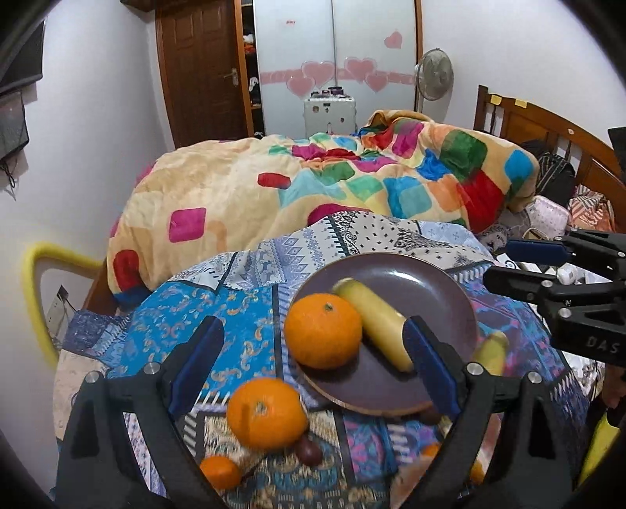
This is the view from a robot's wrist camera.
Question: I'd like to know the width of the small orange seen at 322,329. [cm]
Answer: 6.3 cm

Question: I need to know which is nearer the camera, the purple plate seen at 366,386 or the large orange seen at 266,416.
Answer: the large orange

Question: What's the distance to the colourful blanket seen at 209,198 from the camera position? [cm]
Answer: 50.5 cm

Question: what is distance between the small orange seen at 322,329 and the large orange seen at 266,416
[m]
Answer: 0.077 m

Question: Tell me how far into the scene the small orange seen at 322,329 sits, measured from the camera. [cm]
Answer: 17.0 cm

